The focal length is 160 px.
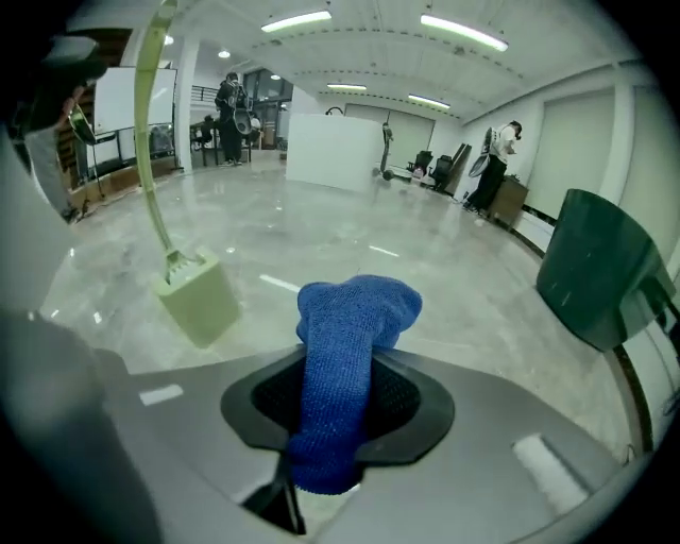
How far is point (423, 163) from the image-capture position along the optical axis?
3.902 meters

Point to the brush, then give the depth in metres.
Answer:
[196,291], 0.152 metres

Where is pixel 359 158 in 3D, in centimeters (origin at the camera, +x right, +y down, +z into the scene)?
(14.6, -80.6, 106.7)

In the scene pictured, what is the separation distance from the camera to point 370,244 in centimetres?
50.1

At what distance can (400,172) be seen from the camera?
5.251 metres

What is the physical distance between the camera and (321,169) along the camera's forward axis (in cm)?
118.1

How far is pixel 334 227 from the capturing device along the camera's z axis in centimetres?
56.5

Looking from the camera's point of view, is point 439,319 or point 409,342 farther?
point 439,319

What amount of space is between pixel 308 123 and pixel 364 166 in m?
0.564

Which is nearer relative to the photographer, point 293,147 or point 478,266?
point 478,266

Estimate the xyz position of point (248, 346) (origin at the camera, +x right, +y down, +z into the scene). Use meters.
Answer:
(-0.132, 0.115, 0.198)

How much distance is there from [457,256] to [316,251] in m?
0.546

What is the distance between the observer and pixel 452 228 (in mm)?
885

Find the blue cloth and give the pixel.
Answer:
(351, 371)

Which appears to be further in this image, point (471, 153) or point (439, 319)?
point (471, 153)

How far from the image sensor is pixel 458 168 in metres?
3.641

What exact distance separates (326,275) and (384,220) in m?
0.505

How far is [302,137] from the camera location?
1.066m

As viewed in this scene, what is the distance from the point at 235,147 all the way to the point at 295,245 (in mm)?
3052
